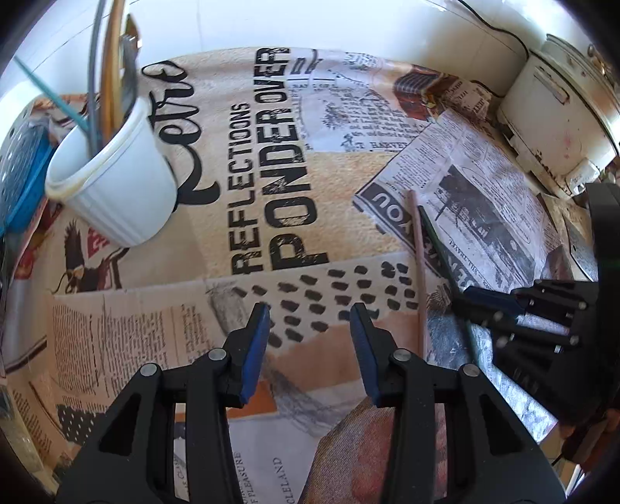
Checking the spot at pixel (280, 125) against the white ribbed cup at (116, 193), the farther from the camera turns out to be the spot at pixel (280, 125).
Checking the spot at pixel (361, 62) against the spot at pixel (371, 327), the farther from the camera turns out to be the spot at pixel (361, 62).
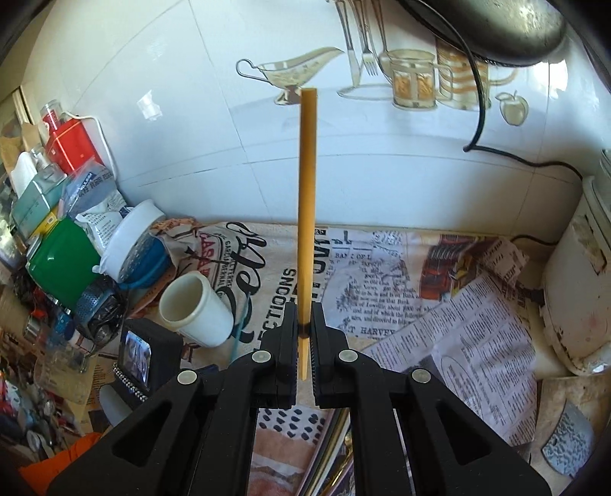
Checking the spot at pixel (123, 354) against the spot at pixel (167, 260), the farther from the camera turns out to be the spot at pixel (167, 260).
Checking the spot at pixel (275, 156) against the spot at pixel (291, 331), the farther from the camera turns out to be the spot at pixel (275, 156).
